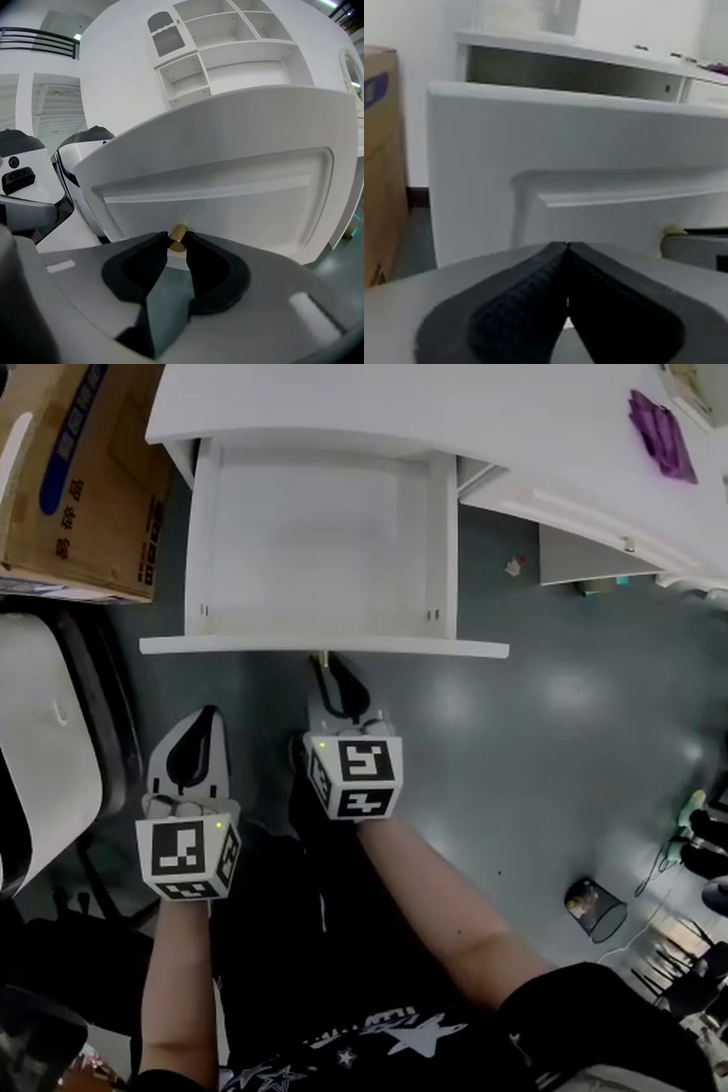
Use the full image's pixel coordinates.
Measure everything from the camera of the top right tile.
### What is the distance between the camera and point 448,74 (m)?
It's 0.822 m away.

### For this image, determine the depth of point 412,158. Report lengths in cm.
Close to 97.6 cm.

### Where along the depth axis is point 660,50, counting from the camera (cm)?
Point 660,50 sits about 94.1 cm away.

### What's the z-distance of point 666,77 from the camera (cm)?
Roughly 44.8 cm from the viewpoint.

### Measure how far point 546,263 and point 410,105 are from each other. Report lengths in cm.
roughly 94.0 cm

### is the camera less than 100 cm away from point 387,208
yep

